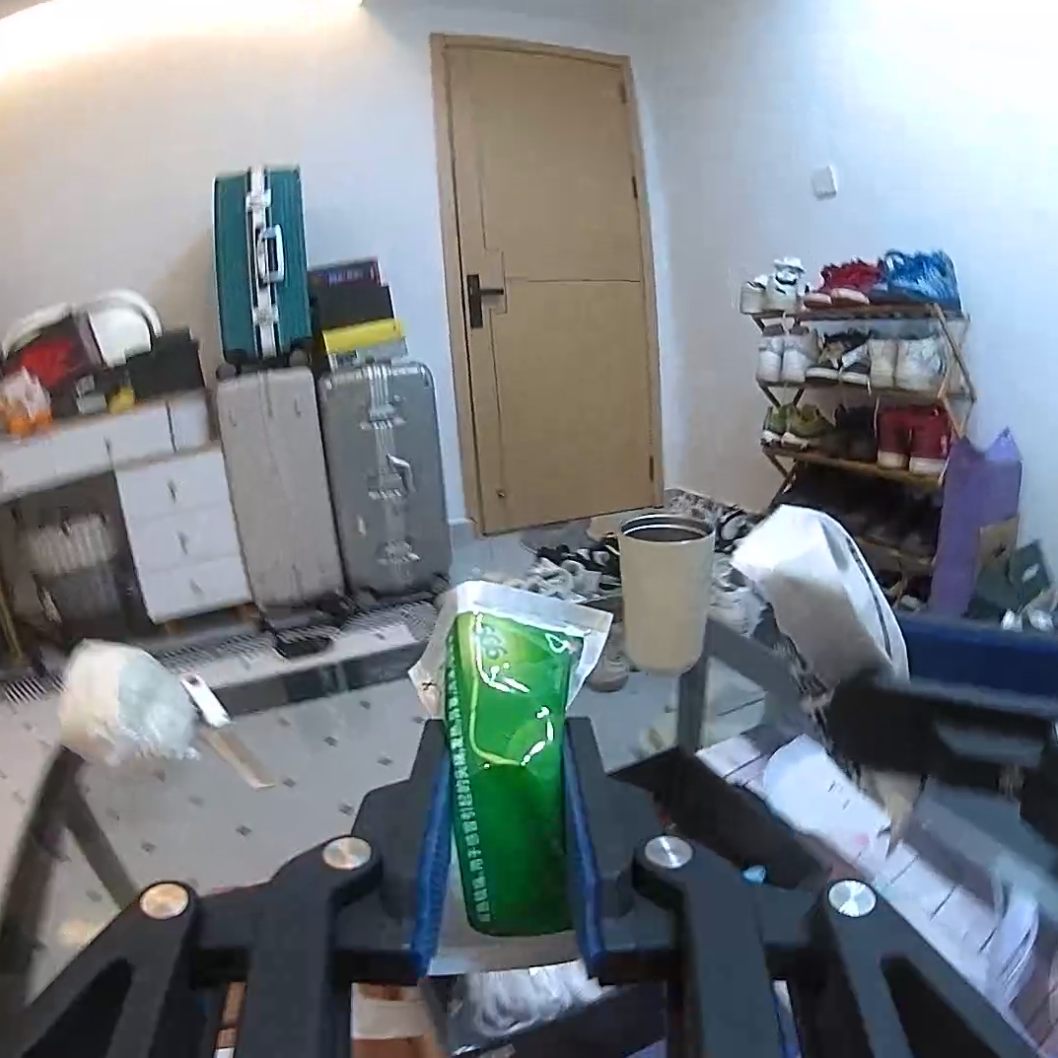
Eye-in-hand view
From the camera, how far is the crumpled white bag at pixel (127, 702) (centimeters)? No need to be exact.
40 cm
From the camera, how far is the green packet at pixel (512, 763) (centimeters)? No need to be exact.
11 cm
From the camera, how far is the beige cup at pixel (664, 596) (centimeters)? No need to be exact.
49 cm
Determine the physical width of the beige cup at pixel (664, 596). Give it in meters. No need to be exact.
0.08 m
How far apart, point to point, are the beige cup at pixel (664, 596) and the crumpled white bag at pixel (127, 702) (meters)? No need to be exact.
0.44 m
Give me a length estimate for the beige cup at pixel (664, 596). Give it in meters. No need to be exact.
0.15 m
